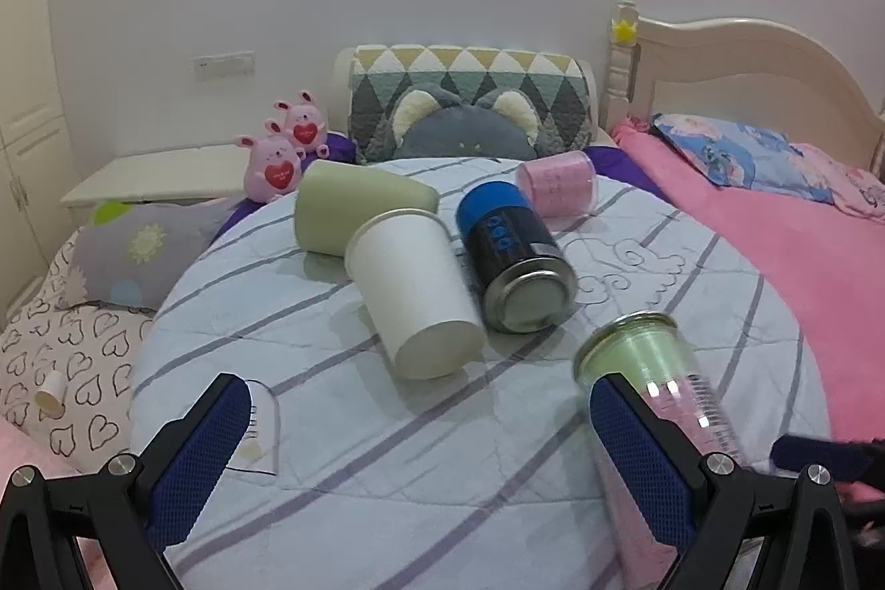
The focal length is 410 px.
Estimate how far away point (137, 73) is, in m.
1.19
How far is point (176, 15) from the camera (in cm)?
106.7
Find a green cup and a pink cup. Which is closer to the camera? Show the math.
Green cup: pixel (354, 212), depth ≈ 30.3 cm
Pink cup: pixel (557, 182), depth ≈ 37.0 cm
Compare the depths: 30.3 < 37.0
Closer: green cup
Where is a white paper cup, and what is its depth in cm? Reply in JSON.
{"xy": [414, 285], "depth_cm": 22.3}
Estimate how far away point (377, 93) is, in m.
1.04
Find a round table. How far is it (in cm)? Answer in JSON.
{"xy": [427, 520], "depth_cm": 16.2}
